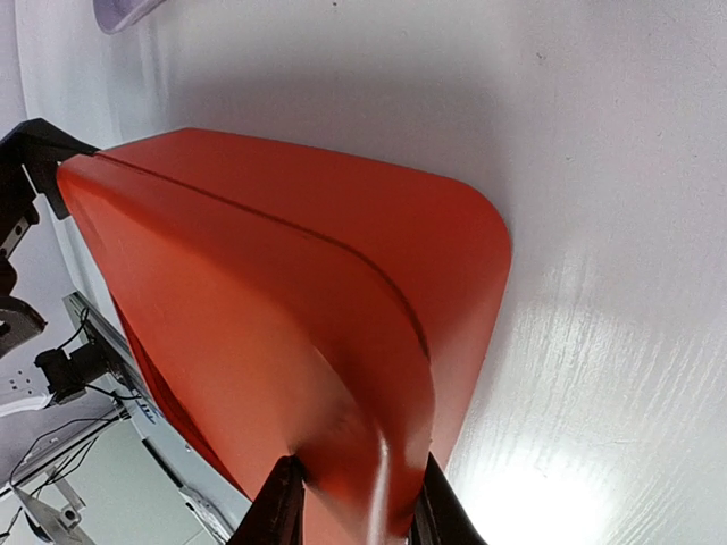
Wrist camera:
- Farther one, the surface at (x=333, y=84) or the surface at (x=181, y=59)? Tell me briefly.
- The surface at (x=181, y=59), I'd say.
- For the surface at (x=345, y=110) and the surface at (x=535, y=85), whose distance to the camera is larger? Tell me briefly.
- The surface at (x=345, y=110).
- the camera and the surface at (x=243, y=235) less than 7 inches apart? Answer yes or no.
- Yes
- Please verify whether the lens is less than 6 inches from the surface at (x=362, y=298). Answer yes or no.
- Yes
